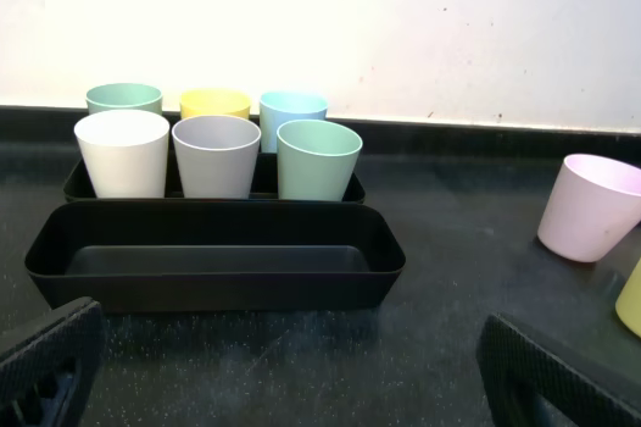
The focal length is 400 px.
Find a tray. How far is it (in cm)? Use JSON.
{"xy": [152, 256], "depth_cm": 34.2}
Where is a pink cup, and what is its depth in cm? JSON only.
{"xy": [605, 195], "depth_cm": 34.6}
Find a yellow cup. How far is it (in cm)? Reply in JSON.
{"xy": [218, 99], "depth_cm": 46.4}
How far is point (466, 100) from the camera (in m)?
0.557
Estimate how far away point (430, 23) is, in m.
0.502
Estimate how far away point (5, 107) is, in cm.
48.1
